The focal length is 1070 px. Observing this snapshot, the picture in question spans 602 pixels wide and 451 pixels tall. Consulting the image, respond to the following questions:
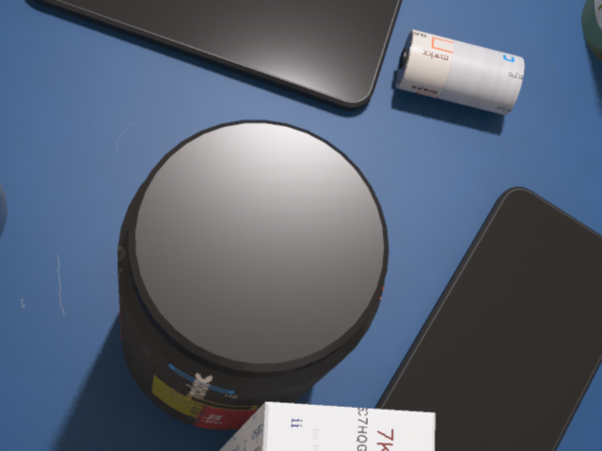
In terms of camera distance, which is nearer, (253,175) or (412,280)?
(253,175)

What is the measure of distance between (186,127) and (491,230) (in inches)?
5.37

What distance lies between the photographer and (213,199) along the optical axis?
30.4cm

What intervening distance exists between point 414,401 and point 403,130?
12.0cm

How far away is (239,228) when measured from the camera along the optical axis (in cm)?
30.2

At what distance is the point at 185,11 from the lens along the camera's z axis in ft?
1.50

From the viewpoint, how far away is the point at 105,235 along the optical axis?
43.4 cm

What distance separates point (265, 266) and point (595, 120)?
24.0 cm

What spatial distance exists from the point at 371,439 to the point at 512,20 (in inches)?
11.62

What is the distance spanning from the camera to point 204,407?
1.165 feet

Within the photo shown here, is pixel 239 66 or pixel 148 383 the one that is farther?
pixel 239 66

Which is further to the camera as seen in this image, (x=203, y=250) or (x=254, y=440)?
(x=203, y=250)

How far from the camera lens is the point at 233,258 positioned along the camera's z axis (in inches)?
11.79

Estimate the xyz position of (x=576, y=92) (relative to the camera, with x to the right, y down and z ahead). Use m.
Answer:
(0.125, -0.061, 0.486)

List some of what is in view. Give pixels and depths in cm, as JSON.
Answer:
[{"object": "jar", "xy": [246, 271], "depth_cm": 29.9}]

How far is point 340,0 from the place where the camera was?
472 millimetres

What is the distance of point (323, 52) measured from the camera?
46.3cm

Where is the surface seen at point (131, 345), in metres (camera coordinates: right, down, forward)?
(-0.056, 0.040, 0.354)
